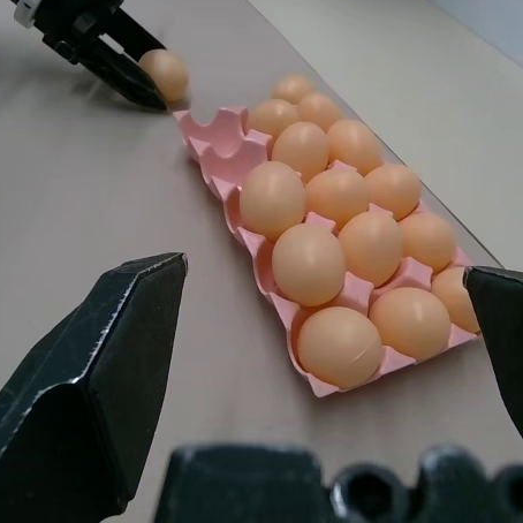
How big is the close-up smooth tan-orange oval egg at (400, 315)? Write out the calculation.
Real size ≈ 4.1 cm
Endpoints: (373, 304), (448, 337)
Size in pixels = √((448 - 373)² + (337 - 304)²) = 82 px
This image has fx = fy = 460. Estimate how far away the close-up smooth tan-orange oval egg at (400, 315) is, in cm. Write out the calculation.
Depth = focal length × real size / size in pixels = 460 × 4.1 / 82 = 23.0 cm
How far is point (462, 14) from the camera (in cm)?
75.3
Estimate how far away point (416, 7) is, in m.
0.83
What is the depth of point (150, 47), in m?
0.40
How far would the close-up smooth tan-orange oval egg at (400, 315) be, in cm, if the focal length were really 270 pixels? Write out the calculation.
Depth = focal length × real size / size in pixels = 270 × 4.1 / 82 = 13.5 cm
